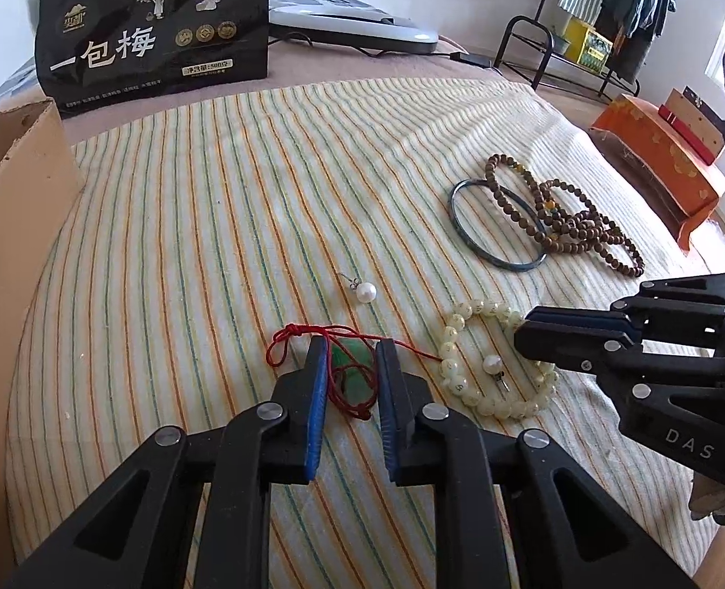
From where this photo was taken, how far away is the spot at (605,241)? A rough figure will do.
approximately 19cm

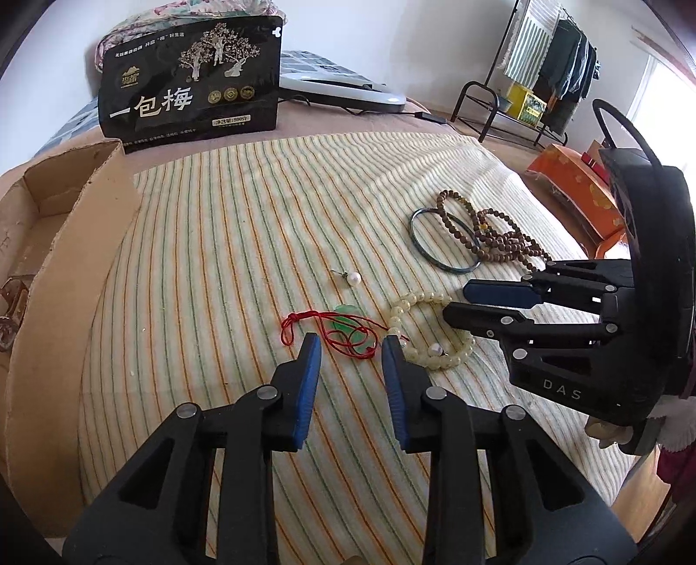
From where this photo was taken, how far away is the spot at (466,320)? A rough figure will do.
approximately 15cm

